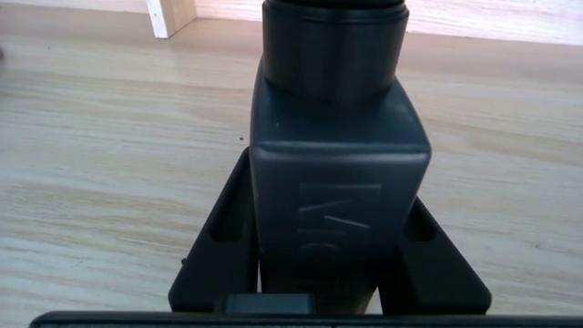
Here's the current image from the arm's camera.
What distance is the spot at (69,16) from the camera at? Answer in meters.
0.457
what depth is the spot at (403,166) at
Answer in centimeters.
5.9
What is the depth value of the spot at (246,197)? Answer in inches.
3.7
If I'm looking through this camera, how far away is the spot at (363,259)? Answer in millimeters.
78
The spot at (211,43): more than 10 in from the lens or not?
Yes
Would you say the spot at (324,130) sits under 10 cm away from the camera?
Yes
